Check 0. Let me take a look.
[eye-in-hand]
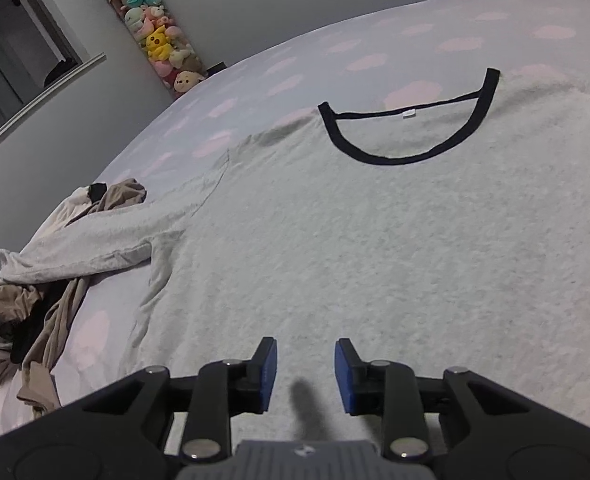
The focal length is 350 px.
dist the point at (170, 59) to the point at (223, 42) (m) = 0.32
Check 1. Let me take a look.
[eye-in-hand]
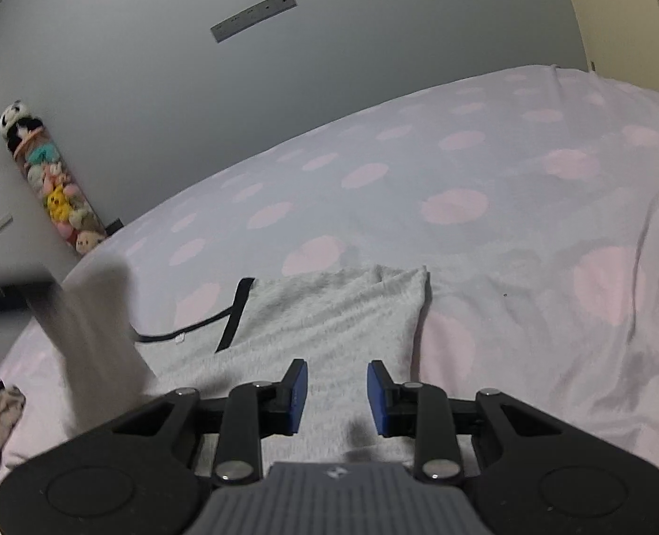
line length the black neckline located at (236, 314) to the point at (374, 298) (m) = 0.12
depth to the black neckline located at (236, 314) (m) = 0.30
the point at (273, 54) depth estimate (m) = 1.40
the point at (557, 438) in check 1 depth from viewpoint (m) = 0.06
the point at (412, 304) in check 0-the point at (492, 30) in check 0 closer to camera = point at (412, 304) in check 0
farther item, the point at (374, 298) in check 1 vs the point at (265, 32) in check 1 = point at (265, 32) in check 1
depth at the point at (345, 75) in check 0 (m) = 0.47
